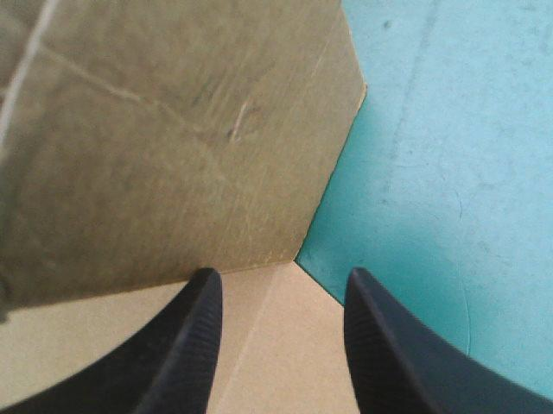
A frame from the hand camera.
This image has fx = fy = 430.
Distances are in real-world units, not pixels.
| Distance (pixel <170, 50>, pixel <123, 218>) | 0.04 metres |
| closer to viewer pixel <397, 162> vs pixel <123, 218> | Pixel <123, 218> |
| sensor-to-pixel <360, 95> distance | 0.21 metres |
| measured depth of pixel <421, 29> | 0.22 metres |
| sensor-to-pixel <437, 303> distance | 0.20 metres |
